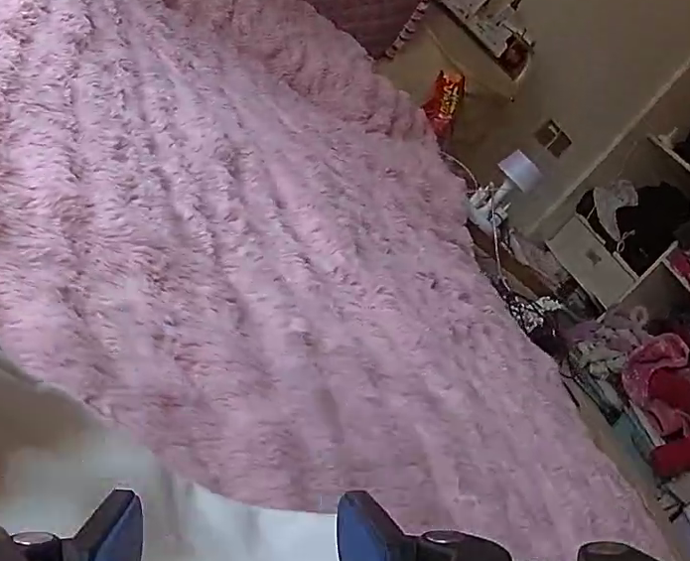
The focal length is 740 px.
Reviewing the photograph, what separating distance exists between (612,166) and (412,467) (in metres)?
2.758

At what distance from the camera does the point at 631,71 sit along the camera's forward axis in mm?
2789

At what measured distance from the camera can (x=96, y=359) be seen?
36.7 cm

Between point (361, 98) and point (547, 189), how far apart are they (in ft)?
5.204

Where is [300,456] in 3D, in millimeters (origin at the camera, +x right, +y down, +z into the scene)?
(-26, 108, 448)

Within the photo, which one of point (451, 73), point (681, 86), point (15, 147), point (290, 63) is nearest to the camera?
point (15, 147)

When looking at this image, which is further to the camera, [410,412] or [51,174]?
[410,412]

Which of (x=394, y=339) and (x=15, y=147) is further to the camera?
(x=394, y=339)

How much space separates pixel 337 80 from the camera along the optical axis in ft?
5.376

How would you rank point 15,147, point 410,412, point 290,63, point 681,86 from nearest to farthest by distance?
point 15,147, point 410,412, point 290,63, point 681,86

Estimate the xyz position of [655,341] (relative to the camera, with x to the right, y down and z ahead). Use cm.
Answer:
(111.6, 19.8, 248.8)

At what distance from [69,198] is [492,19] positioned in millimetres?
2115

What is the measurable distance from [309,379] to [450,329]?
1.379 ft

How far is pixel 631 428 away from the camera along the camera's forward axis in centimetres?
236.8

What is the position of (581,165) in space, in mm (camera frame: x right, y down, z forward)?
(996, -486, 2988)

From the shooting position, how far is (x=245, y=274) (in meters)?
0.604

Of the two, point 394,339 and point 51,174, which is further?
point 394,339

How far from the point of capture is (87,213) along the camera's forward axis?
0.483 m

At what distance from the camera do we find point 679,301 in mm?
2584

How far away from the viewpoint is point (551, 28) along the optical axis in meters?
2.585

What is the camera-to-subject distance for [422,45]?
7.193 ft

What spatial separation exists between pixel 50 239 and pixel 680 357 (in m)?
2.387

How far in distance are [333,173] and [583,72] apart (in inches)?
76.99
